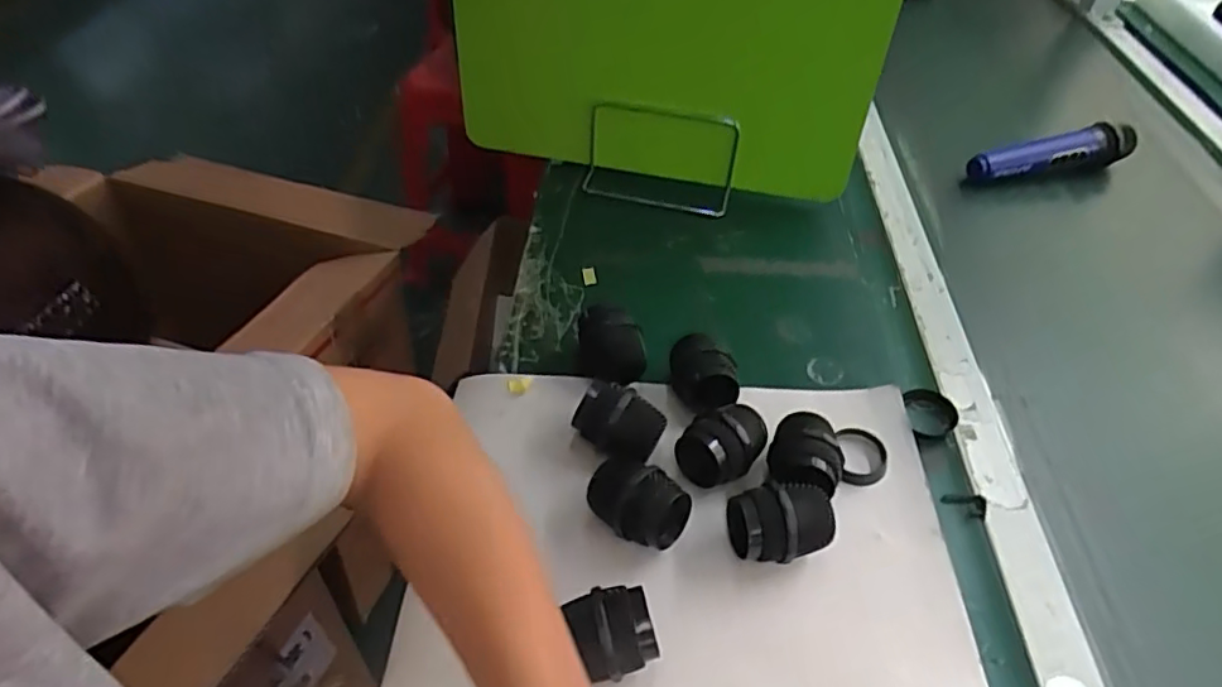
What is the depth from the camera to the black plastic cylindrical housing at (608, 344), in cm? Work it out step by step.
Edges: (612, 306), (612, 381)
Actual span across the view ≈ 5.7 cm
Span in the image = 381 - 306 = 75 px
Focal length ≈ 710 px
Distance from the camera = focal length * actual span / span in the image = 710 * 5.7 / 75 = 54.0 cm
